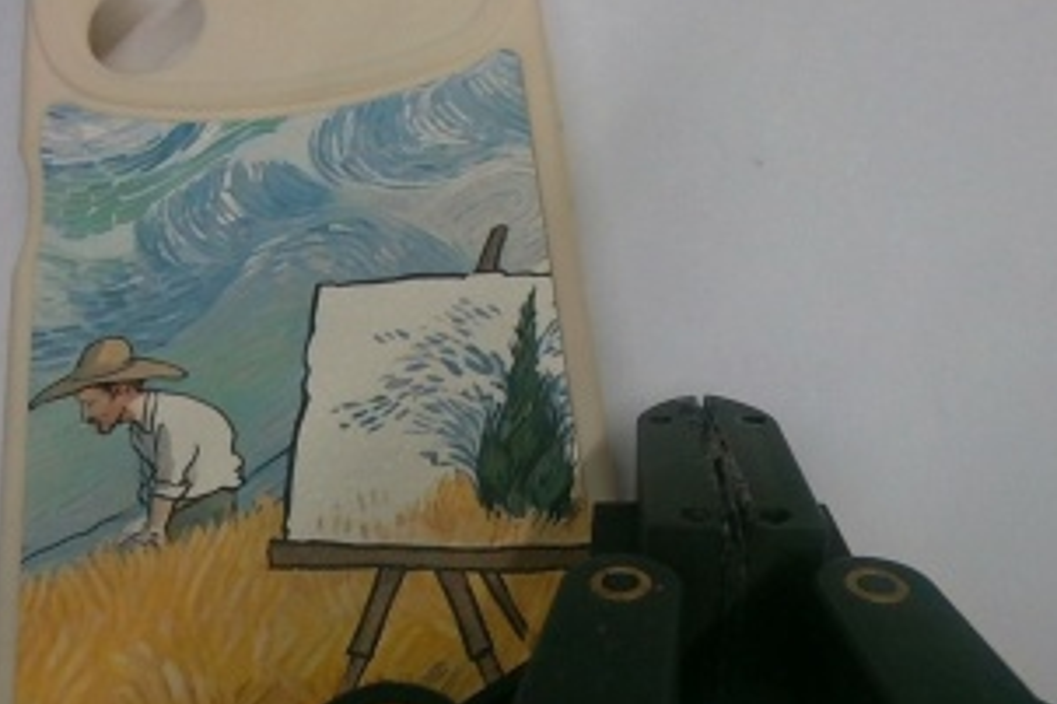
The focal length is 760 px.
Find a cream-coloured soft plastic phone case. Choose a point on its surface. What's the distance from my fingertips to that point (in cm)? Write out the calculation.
Where the fingertips would meet: pixel (698, 464), depth ≈ 11.4 cm
Cream-coloured soft plastic phone case: pixel (306, 457), depth ≈ 10.9 cm
Forward = object depth − fingertip depth = 10.9 − 11.4 = -0.5 cm
Right of the fingertips ≈ -5.7 cm
Down from the fingertips ≈ -0.1 cm
Straight-line distance = √(forward² + right² + down²) = √((-0.5)² + (-5.7)² + (-0.1)²) = 5.7 cm
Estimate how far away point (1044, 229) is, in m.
0.134
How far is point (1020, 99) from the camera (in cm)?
14.1
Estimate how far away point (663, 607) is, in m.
0.066
